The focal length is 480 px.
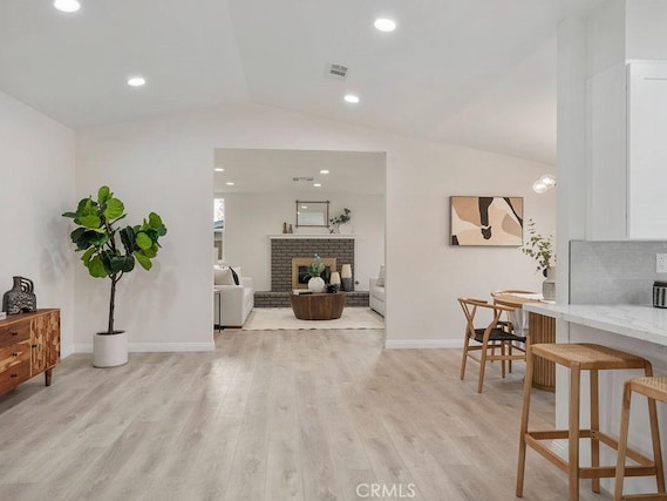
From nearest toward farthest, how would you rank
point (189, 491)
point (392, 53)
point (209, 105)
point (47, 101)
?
1. point (189, 491)
2. point (392, 53)
3. point (47, 101)
4. point (209, 105)

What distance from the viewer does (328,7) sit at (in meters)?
3.04

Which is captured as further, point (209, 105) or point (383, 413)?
point (209, 105)

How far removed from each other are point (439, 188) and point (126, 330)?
3934mm

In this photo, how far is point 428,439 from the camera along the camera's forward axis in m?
2.93

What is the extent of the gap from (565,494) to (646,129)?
178 cm

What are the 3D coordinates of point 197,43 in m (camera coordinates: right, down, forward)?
(-1.07, -1.63, 3.73)

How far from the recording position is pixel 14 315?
3.68 m

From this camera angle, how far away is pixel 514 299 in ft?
13.7

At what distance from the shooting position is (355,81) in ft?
13.9

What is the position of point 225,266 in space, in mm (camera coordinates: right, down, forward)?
(-1842, 280, 8083)

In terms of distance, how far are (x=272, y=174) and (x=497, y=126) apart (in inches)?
167

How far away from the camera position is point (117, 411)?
337 centimetres

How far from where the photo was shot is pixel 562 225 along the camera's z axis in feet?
8.93

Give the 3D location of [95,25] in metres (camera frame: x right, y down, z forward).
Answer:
(-1.58, -1.50, 3.13)

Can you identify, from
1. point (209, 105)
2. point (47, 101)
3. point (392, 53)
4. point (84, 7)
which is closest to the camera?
point (84, 7)

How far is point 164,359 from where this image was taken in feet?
16.1

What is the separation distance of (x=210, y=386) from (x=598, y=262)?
3.03 meters

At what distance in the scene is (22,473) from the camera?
2420 millimetres

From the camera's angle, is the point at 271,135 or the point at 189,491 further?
the point at 271,135

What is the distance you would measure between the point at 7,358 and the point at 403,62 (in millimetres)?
3619

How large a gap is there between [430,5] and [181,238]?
11.9ft
